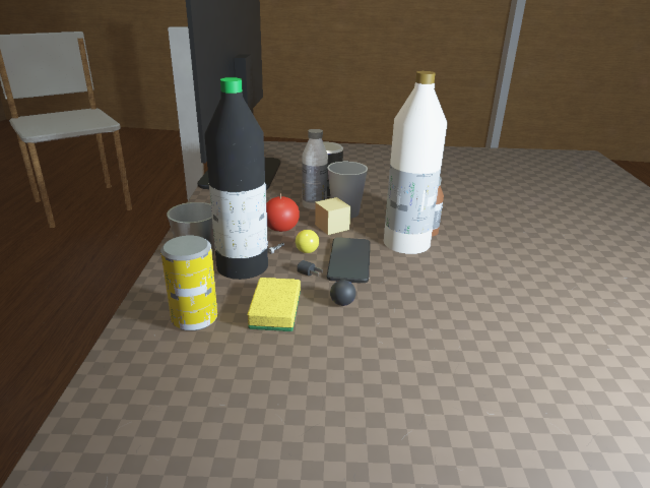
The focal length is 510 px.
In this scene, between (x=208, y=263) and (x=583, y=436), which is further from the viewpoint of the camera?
(x=208, y=263)

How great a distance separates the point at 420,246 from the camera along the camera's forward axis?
0.923 meters

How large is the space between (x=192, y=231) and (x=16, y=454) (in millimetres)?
978

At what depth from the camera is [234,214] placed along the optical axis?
77.9 centimetres

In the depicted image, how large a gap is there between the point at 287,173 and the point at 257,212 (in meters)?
0.499

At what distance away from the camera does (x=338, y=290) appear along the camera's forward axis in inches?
29.69

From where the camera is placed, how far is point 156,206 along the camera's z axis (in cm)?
275.9

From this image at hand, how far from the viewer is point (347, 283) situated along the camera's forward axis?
0.762 metres

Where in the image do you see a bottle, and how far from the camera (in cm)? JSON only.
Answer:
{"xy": [314, 170], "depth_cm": 104.5}

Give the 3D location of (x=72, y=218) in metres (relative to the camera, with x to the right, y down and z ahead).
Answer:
(-1.305, -0.134, 2.614)

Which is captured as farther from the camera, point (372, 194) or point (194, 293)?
point (372, 194)

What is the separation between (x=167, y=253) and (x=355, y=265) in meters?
0.332

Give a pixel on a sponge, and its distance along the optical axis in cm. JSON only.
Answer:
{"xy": [274, 304], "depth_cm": 72.9}

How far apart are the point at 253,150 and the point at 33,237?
211.7 centimetres

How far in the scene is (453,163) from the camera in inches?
54.15

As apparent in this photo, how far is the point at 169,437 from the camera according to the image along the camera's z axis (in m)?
0.551

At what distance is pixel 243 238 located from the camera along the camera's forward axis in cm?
80.1

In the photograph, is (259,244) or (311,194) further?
(311,194)

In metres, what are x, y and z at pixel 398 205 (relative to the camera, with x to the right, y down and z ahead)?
(0.130, -0.067, 0.891)

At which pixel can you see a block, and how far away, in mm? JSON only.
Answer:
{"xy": [332, 216], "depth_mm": 970}

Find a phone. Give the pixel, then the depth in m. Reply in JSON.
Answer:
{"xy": [349, 260], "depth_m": 0.881}
